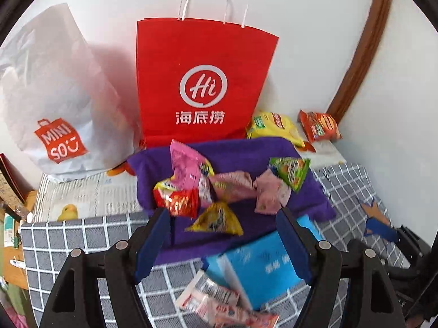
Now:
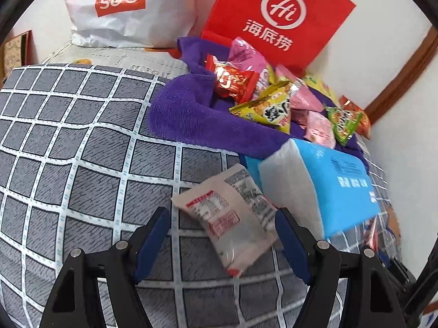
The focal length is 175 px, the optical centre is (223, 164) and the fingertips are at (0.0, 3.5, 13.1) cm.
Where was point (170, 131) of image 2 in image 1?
[155, 261]
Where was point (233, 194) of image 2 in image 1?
[202, 295]
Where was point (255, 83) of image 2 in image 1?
[197, 195]
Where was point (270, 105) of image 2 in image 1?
[209, 222]
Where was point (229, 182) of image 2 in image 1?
[198, 287]
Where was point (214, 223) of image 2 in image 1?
[198, 312]
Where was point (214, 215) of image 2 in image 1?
[196, 308]
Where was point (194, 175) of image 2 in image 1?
[178, 282]
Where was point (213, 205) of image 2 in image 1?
[194, 304]
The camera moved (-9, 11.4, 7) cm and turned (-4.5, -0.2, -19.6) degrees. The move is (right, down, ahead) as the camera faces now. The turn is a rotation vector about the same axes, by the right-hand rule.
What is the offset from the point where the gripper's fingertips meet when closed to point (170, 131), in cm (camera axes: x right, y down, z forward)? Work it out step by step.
Match in image 1: (155, 261)
Lens distortion: too large to triangulate
Estimated depth ≈ 14.6 cm
Right of the camera ≈ -4.6 cm
Down from the camera ≈ -2.8 cm
From the fingertips = (right, down, depth) - fingertips = (-4.6, -2.8, 14.6) - (0.0, 3.5, 13.1) = (-4.6, -6.3, 1.5) cm
Is that point where the fingertips would close? no
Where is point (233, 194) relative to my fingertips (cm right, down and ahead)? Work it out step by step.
Match in image 1: (202, 295)
Lens distortion: too large to triangulate
Estimated depth ≈ 12.5 cm
Right of the camera = (x - centre x) · depth / focal length = (233 - 223) · 12.5 / 175 = 0.7 cm
Down from the camera = (y - centre y) · depth / focal length = (194 - 164) · 12.5 / 175 = 2.1 cm
From the fingertips = (right, down, depth) - fingertips = (0.7, 2.1, 12.5) - (0.0, 3.5, 13.1) = (0.7, -1.4, -0.6) cm
Is that point where the fingertips would close? maybe
